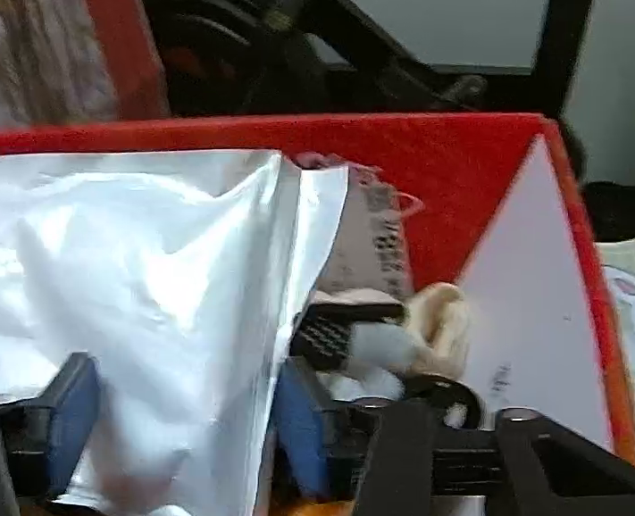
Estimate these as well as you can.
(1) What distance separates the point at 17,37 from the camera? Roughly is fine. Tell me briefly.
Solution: Approximately 0.74m.
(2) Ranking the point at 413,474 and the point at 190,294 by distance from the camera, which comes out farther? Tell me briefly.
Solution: The more distant is the point at 190,294.
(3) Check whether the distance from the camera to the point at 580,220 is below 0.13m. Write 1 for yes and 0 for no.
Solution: 0
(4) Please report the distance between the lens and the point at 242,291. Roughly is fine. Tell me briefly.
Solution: That's 0.15m.
